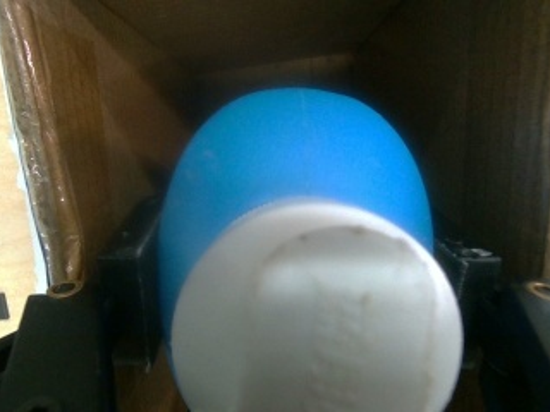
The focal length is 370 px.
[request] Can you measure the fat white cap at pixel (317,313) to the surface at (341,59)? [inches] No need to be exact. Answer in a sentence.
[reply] The surface at (341,59) lies at a distance from the fat white cap at pixel (317,313) of about 7 inches.
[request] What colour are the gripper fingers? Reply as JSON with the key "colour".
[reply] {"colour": "black"}
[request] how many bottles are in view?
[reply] Just one.
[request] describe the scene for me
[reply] The wrist camera is looking into a cardboard box with brown tape along its left edge. A blue bottle with a wide white cap sits between two black gripper fingers, with the cap facing the camera. The inside of the box is quite dark toward the back.
